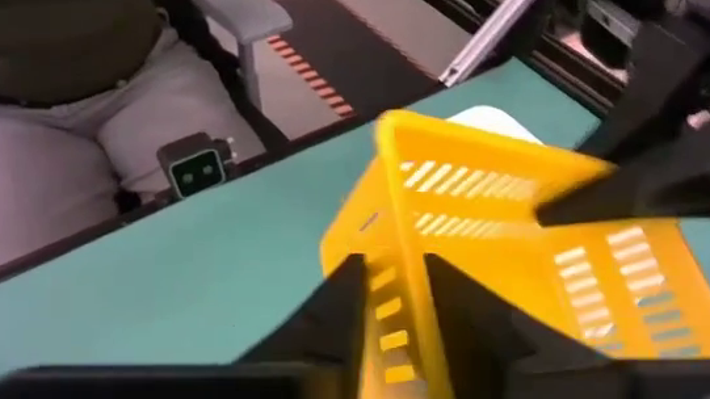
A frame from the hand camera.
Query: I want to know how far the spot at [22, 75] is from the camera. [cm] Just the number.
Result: 52.3
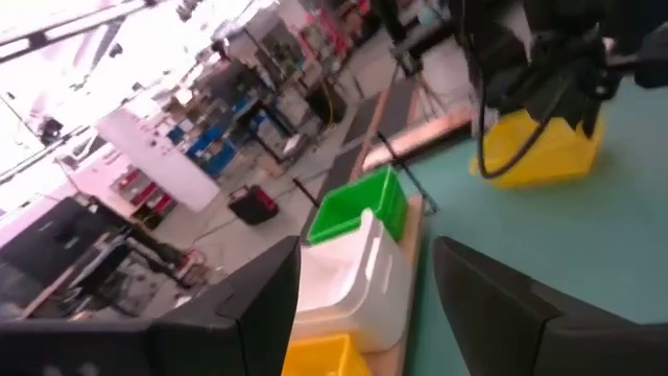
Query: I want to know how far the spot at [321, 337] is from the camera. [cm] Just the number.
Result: 39.0
